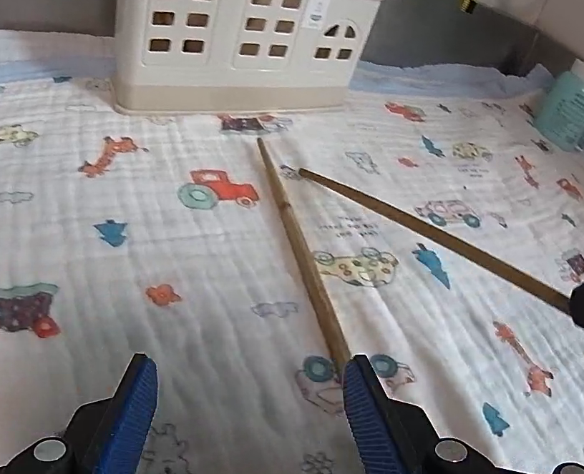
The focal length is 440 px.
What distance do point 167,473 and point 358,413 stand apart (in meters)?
0.075

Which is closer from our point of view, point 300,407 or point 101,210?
point 300,407

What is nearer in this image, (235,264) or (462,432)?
(462,432)

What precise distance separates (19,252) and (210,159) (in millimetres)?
129

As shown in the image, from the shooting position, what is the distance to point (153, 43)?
0.839 feet

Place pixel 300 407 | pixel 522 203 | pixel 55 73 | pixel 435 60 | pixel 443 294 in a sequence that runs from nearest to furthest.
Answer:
pixel 300 407
pixel 443 294
pixel 55 73
pixel 522 203
pixel 435 60

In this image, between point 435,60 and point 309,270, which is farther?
point 435,60

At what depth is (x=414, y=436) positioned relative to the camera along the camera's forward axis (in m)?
0.084

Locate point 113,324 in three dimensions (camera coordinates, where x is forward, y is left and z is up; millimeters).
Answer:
(169, 73, -36)

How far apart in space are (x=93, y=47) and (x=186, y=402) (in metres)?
0.317

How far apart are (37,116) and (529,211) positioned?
0.388m

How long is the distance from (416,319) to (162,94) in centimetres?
21.7

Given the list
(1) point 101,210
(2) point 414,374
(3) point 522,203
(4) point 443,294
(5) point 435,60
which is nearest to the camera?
(2) point 414,374

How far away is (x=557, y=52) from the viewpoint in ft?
1.809

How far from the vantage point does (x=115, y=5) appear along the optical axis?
33.1 centimetres

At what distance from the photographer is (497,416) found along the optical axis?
18.5 centimetres

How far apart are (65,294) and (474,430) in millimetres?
193

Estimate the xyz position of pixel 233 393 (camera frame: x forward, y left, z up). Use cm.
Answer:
(16.3, 2.2, -6.1)

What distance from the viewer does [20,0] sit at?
0.931 ft

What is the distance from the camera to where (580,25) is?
0.518m

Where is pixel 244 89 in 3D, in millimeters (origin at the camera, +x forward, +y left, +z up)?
(306, 33, 108)

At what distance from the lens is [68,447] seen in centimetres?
7.0

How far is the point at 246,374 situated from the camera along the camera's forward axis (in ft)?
0.561
